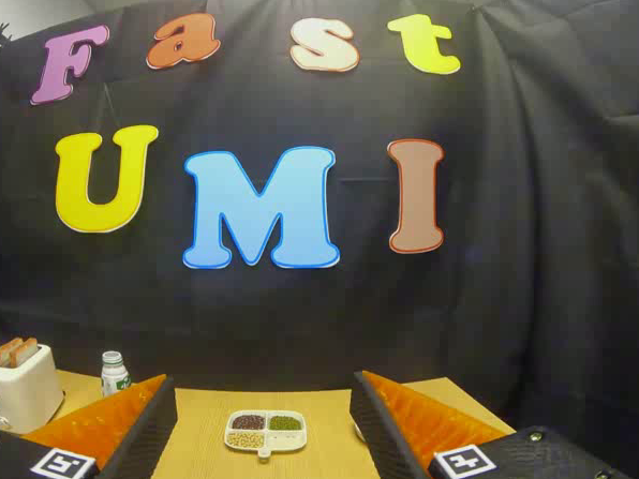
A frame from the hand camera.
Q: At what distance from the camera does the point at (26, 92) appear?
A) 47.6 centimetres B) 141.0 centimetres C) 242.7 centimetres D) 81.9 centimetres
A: A) 47.6 centimetres
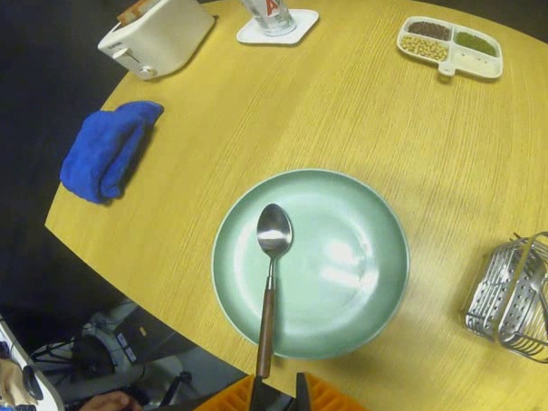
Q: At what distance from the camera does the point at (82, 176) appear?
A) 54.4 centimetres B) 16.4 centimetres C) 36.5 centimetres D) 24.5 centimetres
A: C) 36.5 centimetres
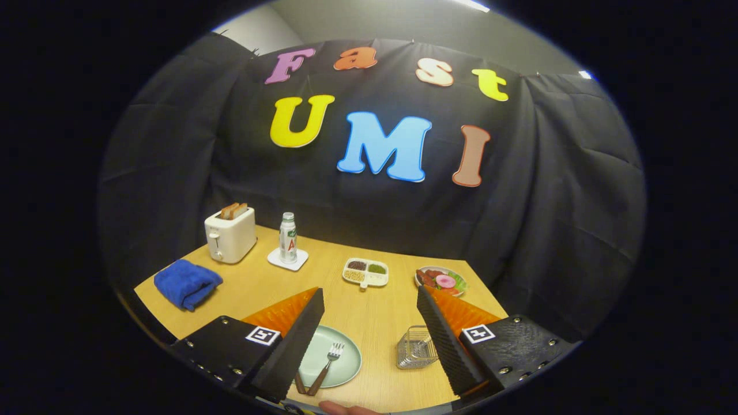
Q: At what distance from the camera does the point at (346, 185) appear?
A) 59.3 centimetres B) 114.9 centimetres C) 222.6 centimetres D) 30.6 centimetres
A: A) 59.3 centimetres
